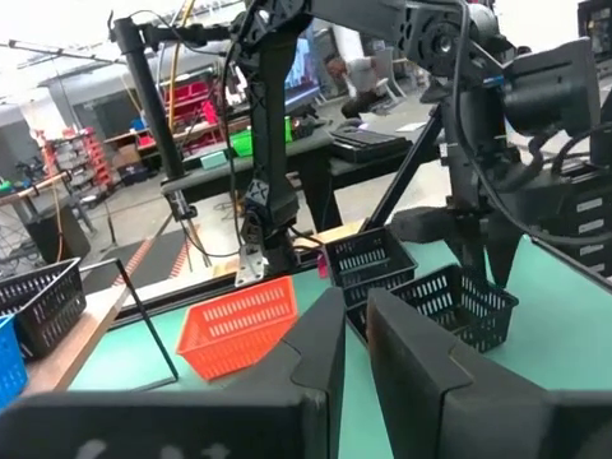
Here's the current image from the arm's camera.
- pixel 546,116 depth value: 341 millimeters.
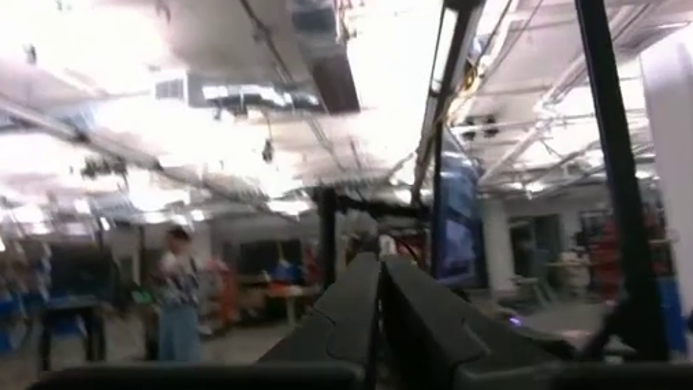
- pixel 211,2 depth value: 2696 millimeters.
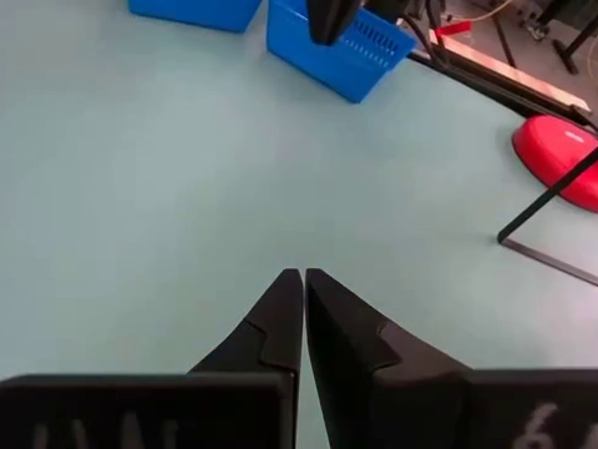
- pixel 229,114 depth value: 362 millimeters.
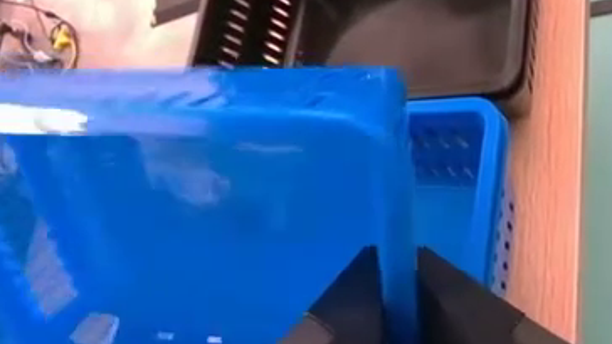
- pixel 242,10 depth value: 262 millimeters.
